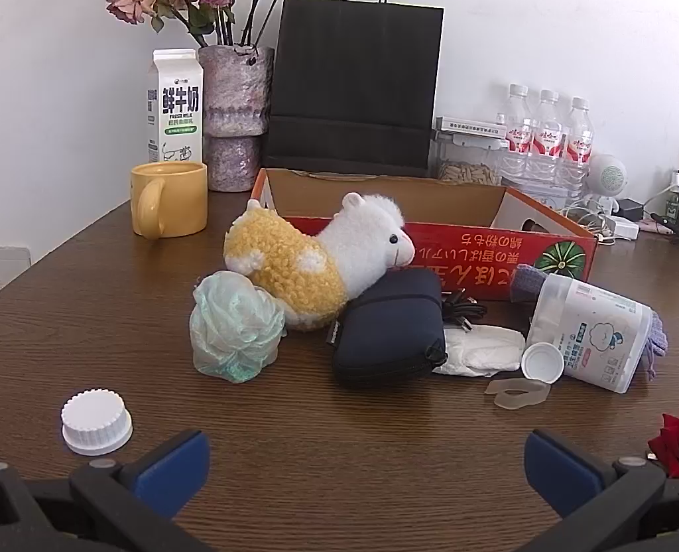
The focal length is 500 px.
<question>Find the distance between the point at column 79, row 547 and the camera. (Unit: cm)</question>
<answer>5.7</answer>
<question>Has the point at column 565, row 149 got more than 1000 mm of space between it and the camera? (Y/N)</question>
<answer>N.</answer>
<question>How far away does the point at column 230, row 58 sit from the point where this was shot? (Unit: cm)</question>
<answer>70.4</answer>
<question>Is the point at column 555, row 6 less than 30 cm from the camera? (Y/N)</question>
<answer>N.</answer>
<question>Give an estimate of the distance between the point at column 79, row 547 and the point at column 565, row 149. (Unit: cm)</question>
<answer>92.5</answer>
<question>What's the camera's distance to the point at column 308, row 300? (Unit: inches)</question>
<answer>13.2</answer>
